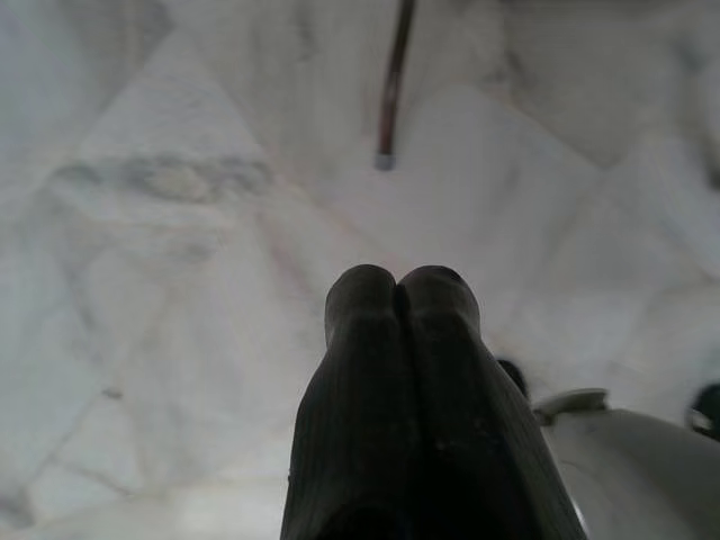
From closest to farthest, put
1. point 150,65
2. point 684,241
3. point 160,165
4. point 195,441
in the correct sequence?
point 684,241 < point 195,441 < point 160,165 < point 150,65

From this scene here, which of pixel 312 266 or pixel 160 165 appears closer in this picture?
pixel 312 266

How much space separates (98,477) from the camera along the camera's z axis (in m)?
0.666

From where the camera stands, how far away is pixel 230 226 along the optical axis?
0.667 metres

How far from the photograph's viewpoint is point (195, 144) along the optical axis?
701 mm

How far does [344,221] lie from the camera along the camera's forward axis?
2.108 ft

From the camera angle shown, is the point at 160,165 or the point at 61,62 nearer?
the point at 160,165

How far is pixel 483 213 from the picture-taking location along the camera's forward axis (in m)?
0.622

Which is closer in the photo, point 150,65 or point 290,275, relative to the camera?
point 290,275

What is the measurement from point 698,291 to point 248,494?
64.4 cm

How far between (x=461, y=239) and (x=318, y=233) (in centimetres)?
19.6

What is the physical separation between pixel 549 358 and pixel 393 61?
42.0 cm

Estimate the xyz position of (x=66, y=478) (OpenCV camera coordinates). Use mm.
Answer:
(-430, 305, 674)

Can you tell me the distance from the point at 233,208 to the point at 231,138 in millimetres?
108

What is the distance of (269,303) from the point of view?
647 millimetres

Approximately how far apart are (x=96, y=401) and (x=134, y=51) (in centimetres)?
58.6

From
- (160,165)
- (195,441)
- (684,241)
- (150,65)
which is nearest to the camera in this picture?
(684,241)

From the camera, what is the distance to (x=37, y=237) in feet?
2.456

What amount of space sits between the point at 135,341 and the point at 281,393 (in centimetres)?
23.5

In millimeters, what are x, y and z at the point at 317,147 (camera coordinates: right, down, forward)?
(-63, -174, 661)

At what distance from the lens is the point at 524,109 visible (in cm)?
63.9

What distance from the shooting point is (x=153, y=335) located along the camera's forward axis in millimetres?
673

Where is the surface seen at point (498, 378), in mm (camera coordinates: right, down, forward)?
(20, 16, 68)
